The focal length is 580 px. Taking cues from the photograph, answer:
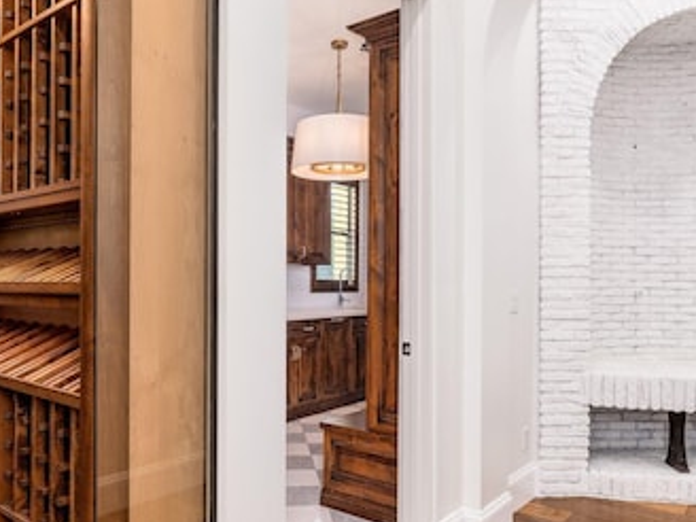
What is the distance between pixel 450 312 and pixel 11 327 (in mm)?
1824

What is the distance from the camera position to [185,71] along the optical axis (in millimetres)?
1553

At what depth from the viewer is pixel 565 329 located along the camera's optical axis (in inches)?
141

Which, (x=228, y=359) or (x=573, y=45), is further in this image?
(x=573, y=45)

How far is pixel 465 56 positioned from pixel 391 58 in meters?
0.52

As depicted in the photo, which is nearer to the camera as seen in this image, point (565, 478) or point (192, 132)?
point (192, 132)

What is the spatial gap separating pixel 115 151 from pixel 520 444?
9.05ft

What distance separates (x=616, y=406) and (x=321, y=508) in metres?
1.83

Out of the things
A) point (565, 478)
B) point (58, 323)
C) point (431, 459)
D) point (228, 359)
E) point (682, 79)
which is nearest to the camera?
point (228, 359)

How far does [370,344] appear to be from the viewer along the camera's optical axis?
311 centimetres

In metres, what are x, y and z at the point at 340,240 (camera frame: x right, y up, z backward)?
(-0.12, 0.23, -6.69)

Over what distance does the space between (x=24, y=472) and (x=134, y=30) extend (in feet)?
4.52

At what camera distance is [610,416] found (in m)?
3.98

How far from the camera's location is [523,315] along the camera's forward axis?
3.30 meters

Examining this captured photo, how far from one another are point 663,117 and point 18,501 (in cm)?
471

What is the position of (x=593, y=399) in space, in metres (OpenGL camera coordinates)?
(1.42, -0.83, -3.56)

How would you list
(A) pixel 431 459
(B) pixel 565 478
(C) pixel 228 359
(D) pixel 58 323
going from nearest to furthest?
1. (C) pixel 228 359
2. (D) pixel 58 323
3. (A) pixel 431 459
4. (B) pixel 565 478

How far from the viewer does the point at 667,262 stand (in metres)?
4.42

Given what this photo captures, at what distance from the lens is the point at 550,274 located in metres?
3.58

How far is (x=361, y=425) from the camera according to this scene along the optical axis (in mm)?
3184

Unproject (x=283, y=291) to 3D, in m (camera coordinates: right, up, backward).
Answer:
(-0.20, -0.09, -1.74)

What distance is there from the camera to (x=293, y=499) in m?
3.31

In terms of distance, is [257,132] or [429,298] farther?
[429,298]
